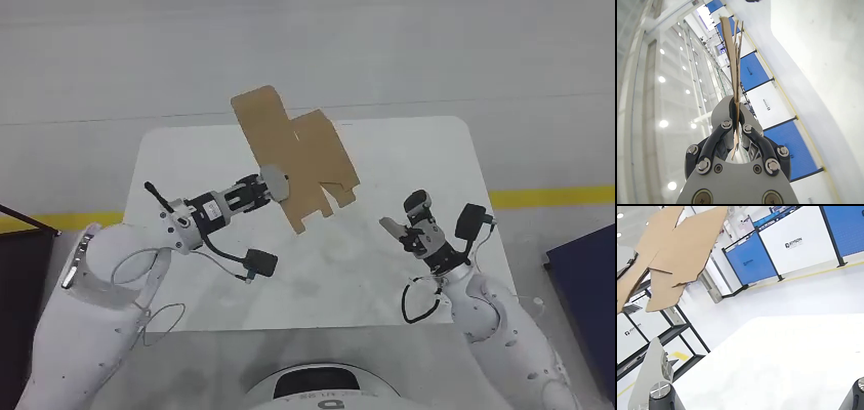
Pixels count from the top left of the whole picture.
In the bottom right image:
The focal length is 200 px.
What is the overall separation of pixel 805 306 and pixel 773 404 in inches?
85.65

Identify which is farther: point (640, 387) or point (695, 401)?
point (695, 401)

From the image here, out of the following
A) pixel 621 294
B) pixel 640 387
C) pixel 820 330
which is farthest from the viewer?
pixel 820 330

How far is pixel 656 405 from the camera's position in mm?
80

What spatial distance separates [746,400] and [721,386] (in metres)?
0.13

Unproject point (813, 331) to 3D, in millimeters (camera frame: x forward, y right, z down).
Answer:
(544, 198, 67)

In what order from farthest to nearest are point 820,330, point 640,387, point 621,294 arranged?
point 820,330
point 621,294
point 640,387

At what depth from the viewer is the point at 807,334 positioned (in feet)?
1.79

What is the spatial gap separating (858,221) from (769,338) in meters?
2.69

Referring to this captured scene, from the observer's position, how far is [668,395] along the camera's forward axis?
0.08 meters

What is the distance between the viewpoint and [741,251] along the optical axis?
4251 millimetres

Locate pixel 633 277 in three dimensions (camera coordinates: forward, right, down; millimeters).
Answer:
(240, -117, -31)

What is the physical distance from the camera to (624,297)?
0.729 ft

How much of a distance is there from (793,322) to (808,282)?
2711mm

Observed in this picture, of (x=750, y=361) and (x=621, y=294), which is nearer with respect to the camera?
(x=621, y=294)

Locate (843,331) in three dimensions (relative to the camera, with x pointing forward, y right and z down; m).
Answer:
(0.464, 0.247, 0.058)

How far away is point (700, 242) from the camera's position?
0.694 feet

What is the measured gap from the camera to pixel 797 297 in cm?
285.1

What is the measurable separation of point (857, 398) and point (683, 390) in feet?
2.13

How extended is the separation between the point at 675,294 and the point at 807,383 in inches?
12.17

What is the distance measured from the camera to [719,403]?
0.48 metres

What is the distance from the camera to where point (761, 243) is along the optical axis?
383.6 centimetres
